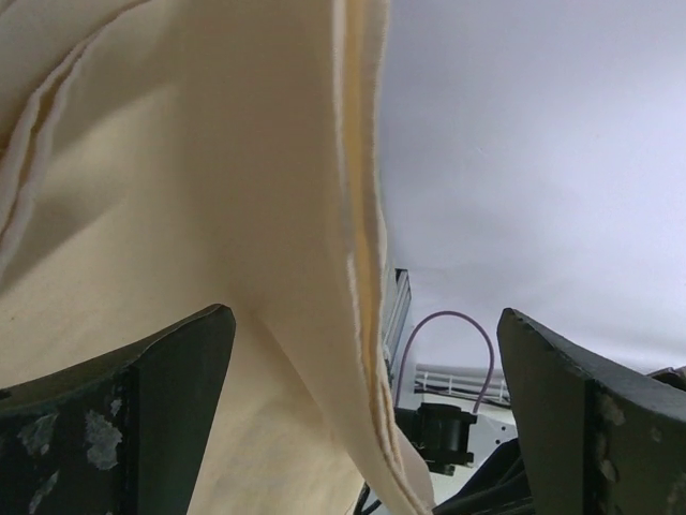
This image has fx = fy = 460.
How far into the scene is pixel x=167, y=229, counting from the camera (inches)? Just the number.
8.7
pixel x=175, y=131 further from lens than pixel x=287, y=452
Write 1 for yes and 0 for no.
0
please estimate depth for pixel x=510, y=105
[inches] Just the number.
23.5
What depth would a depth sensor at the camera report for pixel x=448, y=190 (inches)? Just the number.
27.8
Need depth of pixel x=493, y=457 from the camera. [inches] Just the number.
9.3
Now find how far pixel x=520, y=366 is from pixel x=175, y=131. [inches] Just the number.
7.2
